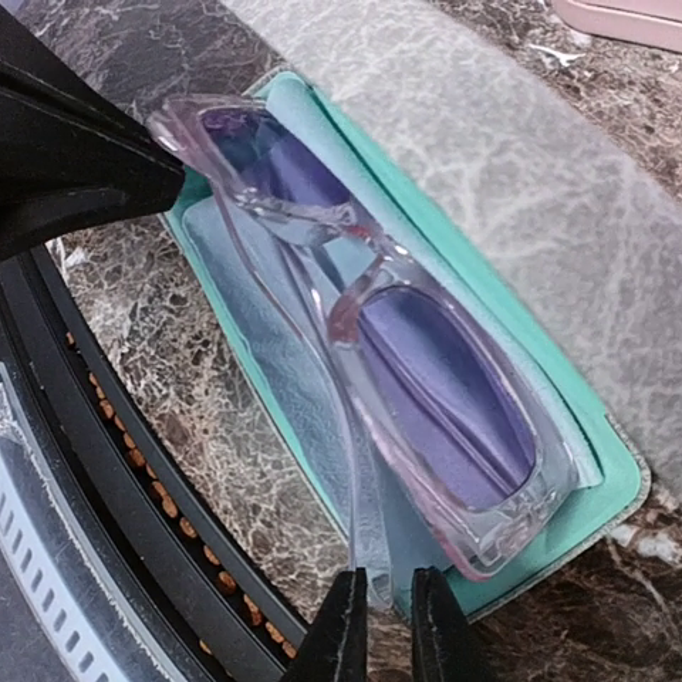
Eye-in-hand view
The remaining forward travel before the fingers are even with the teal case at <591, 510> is 0.8 cm.
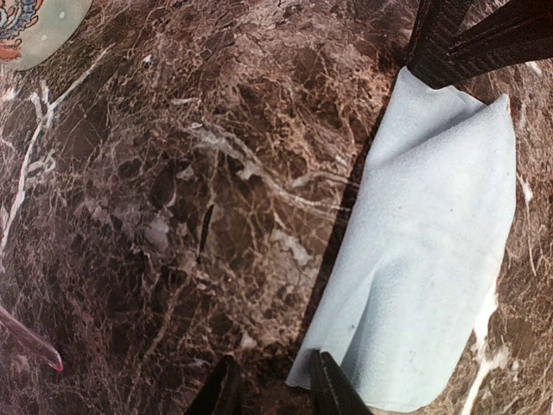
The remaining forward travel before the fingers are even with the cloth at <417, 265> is 1.6 cm.
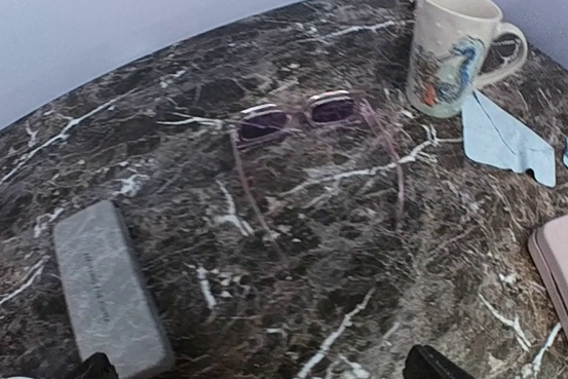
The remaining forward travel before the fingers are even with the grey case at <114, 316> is 11.5 cm.
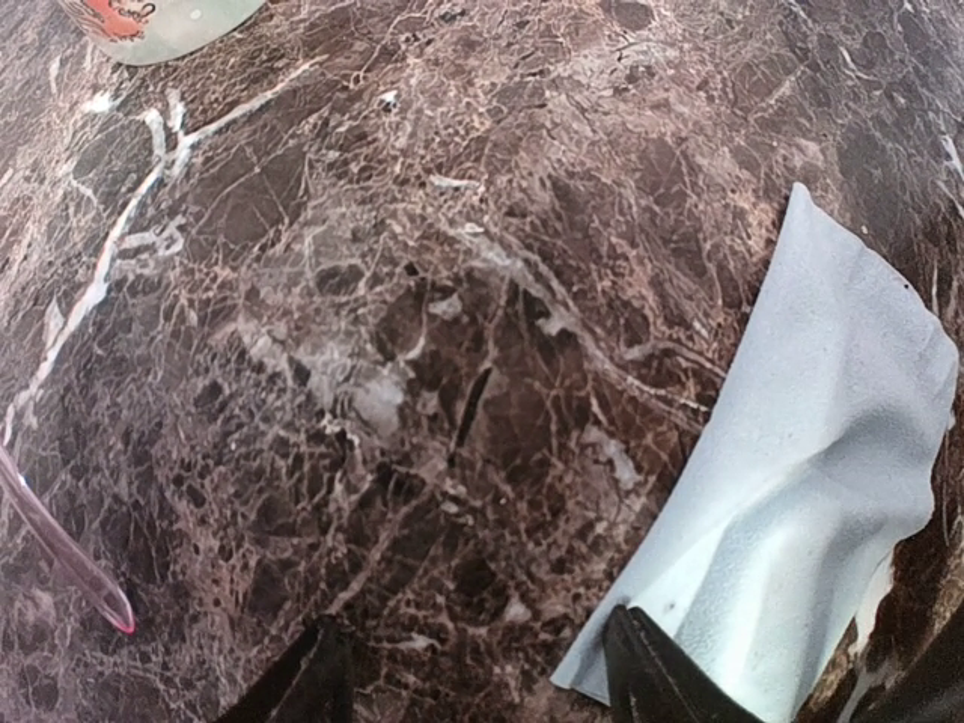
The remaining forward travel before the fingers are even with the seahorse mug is 7.6 cm.
